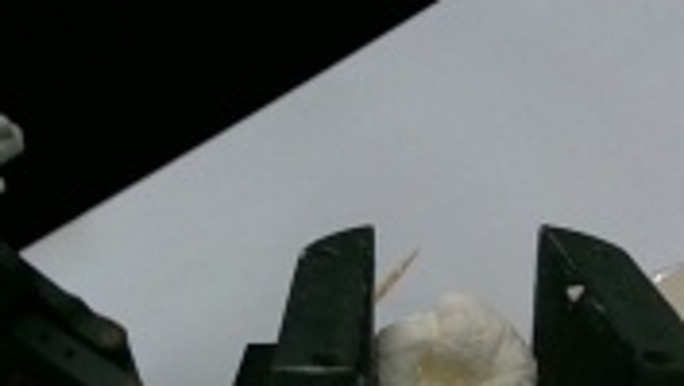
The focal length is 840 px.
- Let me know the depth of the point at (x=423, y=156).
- I'd estimate 43.2 cm.
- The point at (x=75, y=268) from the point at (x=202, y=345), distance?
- Roughly 14.6 cm.
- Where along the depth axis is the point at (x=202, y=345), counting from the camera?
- Estimated at 37.9 cm.
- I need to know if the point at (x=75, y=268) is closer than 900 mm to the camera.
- yes
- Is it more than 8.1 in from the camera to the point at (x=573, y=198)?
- yes
